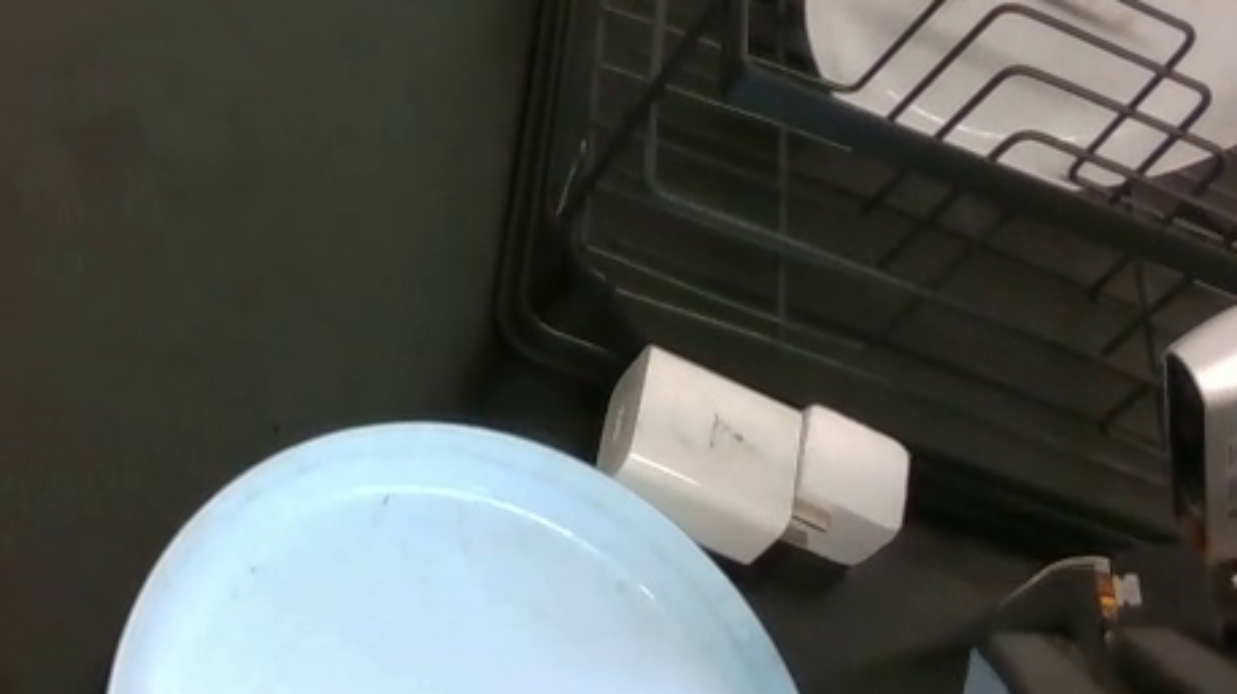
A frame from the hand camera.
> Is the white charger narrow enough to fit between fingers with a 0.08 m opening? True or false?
true
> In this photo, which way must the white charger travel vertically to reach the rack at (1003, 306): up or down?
up
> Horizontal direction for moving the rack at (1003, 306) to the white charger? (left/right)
left
